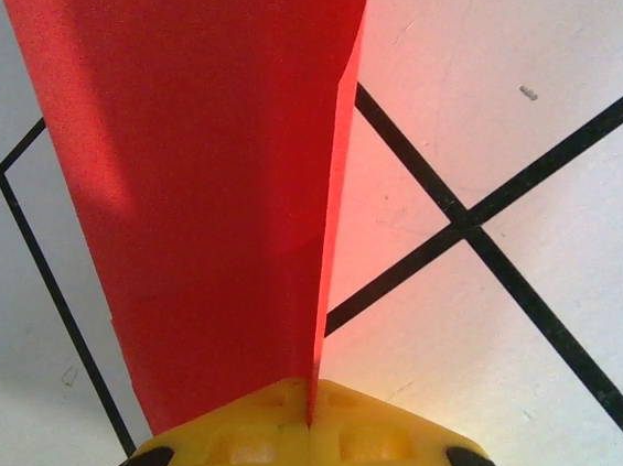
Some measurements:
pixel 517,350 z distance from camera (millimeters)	83
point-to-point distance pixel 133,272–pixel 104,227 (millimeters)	16
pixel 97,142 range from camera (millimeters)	110
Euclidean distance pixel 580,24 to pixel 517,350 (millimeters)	63
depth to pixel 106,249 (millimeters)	113
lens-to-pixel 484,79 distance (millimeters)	90
